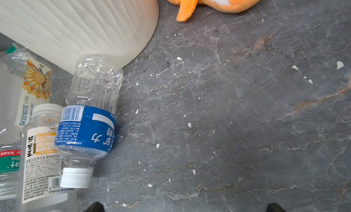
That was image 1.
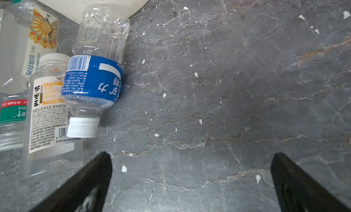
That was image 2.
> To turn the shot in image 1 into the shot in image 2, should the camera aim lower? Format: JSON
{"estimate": "yes"}
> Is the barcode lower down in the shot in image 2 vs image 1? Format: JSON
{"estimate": "no"}
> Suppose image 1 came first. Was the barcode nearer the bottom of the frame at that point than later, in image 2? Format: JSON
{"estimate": "yes"}
